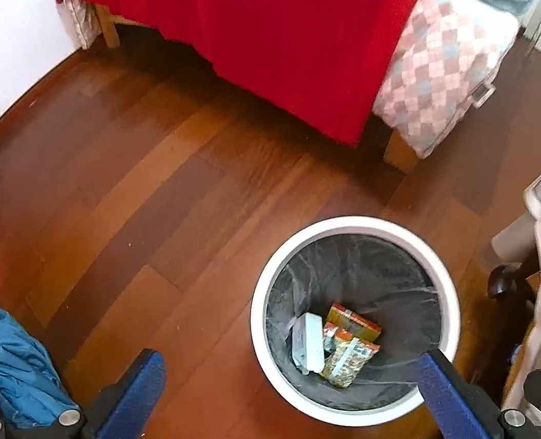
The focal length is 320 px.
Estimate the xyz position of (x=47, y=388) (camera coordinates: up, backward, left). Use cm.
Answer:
(-29.2, -41.2, 42.4)

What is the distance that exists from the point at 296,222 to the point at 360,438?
471 millimetres

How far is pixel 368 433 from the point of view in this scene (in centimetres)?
46.9

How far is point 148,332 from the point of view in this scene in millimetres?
582

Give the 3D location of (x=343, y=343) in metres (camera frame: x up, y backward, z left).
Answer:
(-0.207, -0.489, -0.123)

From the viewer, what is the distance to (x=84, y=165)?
816 mm

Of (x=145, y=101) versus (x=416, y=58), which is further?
(x=145, y=101)

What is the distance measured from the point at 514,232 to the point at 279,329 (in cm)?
55.2

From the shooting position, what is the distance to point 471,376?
50.3 centimetres

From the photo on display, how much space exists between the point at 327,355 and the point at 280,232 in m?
0.28

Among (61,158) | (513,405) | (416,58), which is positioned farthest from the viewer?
(61,158)

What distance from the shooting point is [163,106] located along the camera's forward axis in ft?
3.00

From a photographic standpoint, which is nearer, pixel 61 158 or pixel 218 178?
pixel 218 178

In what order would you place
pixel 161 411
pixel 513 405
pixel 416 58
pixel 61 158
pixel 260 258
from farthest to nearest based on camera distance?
pixel 61 158 → pixel 260 258 → pixel 161 411 → pixel 416 58 → pixel 513 405

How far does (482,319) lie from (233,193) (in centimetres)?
64.9

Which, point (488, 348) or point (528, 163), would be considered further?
point (528, 163)

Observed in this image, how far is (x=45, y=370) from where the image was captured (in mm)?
443

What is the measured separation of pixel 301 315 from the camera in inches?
21.37

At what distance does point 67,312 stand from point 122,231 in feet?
0.78

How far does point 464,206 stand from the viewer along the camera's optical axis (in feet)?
2.32

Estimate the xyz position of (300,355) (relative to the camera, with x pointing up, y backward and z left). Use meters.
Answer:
(-0.227, -0.490, -0.049)

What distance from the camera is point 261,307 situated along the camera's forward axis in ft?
1.09

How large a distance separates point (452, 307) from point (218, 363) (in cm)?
43.1
